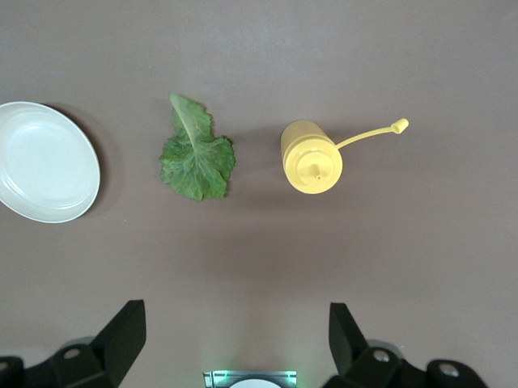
Which side of the image would the leaf move toward on its way to the yellow squeeze bottle, the left or the right?
Right.
Benchmarked against the leaf, is the yellow squeeze bottle farther or closer from the viewer's standpoint?
Closer.
robot gripper, avoid the yellow squeeze bottle: which vertical image direction?
Down.
